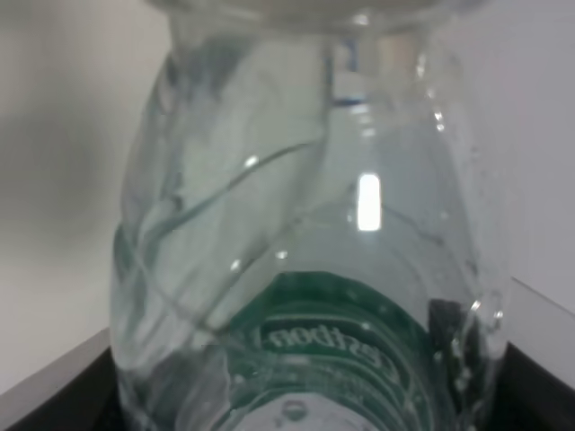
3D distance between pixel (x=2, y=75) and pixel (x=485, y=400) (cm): 25.3
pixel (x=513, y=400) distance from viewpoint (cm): 8.0
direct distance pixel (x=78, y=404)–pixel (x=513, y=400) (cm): 6.3
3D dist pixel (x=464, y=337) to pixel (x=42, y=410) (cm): 7.0
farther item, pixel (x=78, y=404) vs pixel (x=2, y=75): pixel (x=2, y=75)
